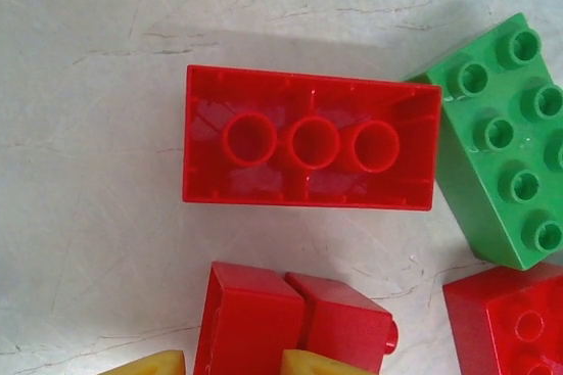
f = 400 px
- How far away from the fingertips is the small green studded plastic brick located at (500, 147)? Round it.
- From the fingertips, the distance to the small green studded plastic brick located at (500, 147) comes to 9 centimetres.
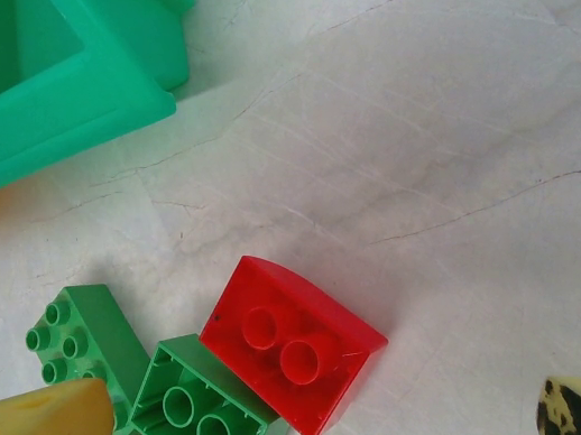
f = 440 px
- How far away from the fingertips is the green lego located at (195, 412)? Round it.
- From the fingertips, the distance to the green lego located at (195, 412) comes to 7 centimetres.
